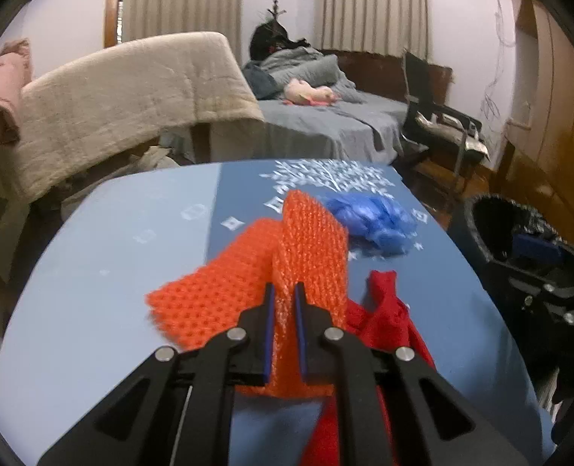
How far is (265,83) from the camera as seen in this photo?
1.405 meters

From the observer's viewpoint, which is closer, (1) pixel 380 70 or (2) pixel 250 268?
(2) pixel 250 268

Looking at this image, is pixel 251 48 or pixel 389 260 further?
pixel 251 48

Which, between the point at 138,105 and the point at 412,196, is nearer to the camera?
the point at 412,196

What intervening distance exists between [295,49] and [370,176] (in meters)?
1.630

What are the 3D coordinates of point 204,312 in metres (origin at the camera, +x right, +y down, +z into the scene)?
(-0.057, 0.055, 0.147)

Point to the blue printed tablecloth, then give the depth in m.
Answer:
(113, 269), 0.190 m

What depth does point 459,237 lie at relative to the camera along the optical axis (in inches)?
9.77

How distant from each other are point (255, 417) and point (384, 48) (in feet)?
10.121

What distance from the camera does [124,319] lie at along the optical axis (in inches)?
5.91

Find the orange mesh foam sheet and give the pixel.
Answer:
(283, 251)

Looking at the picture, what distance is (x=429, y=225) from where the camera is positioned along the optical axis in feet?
0.868

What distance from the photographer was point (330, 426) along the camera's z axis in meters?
0.101

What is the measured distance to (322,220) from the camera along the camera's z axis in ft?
0.536

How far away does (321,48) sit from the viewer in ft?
7.907

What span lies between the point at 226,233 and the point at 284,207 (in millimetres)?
111

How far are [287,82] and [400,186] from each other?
4.840 feet

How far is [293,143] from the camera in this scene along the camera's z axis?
884mm

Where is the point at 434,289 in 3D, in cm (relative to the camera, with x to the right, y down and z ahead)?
(14.2, 5.4, 18.6)
